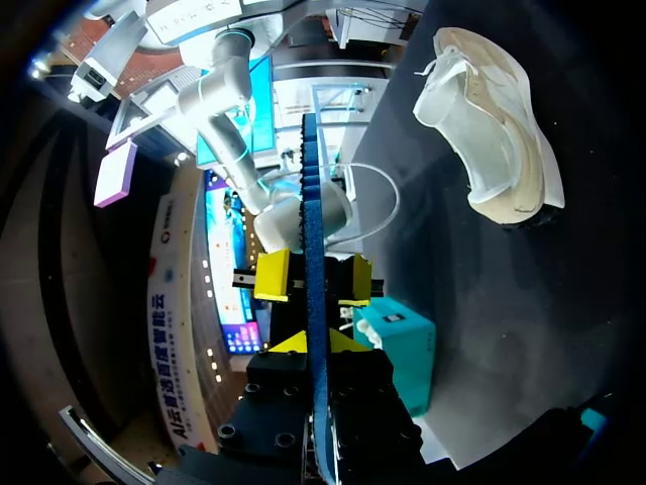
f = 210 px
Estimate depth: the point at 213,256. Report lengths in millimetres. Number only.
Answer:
5975
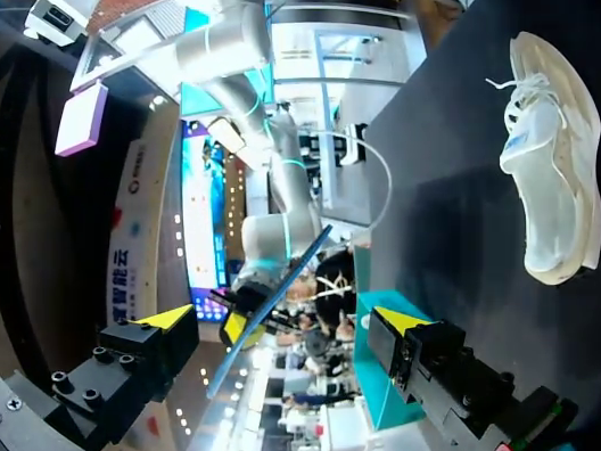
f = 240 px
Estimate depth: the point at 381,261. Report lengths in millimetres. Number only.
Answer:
923
